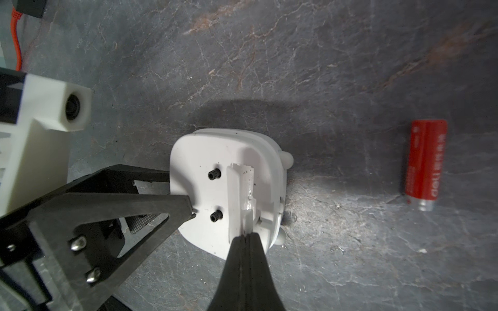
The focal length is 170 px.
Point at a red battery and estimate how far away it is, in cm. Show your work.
Location: (428, 139)
Endpoints: (420, 209), (430, 119)
Span in pixels = √((430 − 420)² + (209 − 119)²) = 91 px
True span ≈ 4.8 cm
Depth = focal length × true span / span in pixels = 170 × 4.8 / 91 = 9.0 cm
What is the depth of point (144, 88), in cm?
19.7
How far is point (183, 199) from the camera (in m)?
0.13
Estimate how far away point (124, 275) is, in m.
0.12
